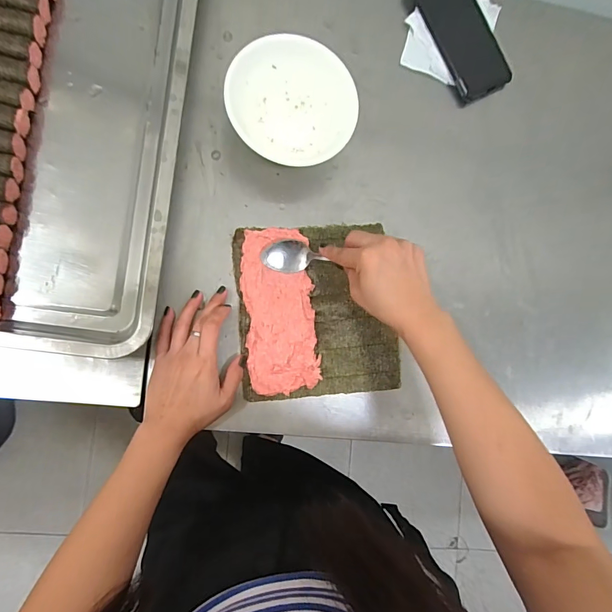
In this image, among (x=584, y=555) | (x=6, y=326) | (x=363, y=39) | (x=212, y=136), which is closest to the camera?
(x=584, y=555)

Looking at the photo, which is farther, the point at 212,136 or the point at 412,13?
the point at 412,13

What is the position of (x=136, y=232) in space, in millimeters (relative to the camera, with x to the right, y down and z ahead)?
(-191, -80, 441)

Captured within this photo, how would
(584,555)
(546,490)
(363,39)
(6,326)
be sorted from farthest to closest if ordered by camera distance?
(363,39), (6,326), (546,490), (584,555)

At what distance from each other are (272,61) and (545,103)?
374 millimetres

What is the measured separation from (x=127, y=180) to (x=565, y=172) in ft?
1.83

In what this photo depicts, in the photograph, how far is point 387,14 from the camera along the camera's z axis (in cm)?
55.2

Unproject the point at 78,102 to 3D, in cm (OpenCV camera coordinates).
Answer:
(-25.7, -22.5, 45.7)

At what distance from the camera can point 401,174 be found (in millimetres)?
520

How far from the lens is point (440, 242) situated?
1.696ft

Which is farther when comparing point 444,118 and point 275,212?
point 444,118

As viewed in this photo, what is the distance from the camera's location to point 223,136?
0.48 metres

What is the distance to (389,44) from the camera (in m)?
0.55

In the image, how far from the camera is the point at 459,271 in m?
0.52

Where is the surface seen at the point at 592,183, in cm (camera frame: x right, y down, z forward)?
(37.9, -15.7, 57.3)

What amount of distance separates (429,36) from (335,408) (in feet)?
1.59

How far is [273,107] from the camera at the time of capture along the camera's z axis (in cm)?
48.7

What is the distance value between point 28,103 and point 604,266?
713mm

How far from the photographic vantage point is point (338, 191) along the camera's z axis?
50.2 centimetres

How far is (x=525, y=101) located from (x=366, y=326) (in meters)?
0.38

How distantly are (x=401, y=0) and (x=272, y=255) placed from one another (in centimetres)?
38.3

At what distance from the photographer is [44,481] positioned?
1017 mm

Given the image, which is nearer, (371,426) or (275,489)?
(371,426)
